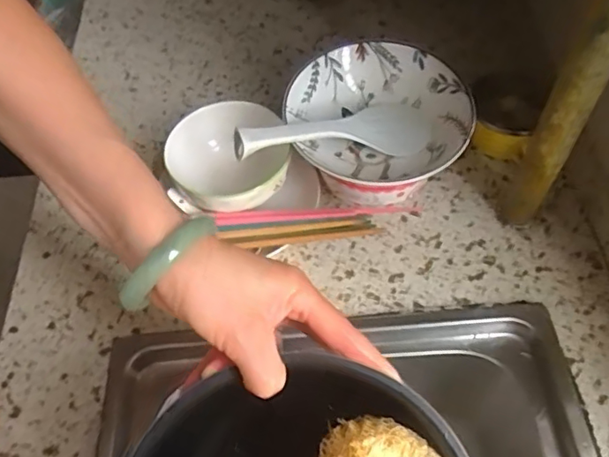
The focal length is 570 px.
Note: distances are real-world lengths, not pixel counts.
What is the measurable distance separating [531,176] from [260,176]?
0.255 m

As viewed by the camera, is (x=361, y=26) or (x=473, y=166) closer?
(x=473, y=166)

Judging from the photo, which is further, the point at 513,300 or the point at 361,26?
the point at 361,26

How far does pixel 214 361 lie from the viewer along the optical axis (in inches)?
12.64

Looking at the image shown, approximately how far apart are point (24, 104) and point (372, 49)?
36.3cm

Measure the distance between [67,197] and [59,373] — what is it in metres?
0.256

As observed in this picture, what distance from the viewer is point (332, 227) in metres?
0.539

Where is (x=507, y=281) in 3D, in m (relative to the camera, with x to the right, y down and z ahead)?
(0.194, 0.051, 0.544)

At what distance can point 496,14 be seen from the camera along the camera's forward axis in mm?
719

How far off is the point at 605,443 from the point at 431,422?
231mm

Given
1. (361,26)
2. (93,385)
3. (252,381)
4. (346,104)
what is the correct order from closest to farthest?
(252,381) → (93,385) → (346,104) → (361,26)

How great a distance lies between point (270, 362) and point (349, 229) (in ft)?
0.832

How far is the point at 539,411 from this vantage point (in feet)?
1.585

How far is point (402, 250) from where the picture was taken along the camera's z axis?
1.861 ft

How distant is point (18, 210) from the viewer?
159.9 centimetres

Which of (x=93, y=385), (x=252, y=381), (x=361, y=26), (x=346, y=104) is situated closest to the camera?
(x=252, y=381)

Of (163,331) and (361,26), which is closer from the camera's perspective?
(163,331)

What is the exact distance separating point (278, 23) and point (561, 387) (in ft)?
1.851

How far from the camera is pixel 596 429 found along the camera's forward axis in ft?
1.528

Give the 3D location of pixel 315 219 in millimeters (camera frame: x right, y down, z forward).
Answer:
(11, -9, 542)

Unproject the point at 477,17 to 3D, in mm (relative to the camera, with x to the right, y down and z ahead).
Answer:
(226, -277, 746)

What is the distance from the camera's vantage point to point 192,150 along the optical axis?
23.27 inches

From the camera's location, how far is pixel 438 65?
0.557 meters
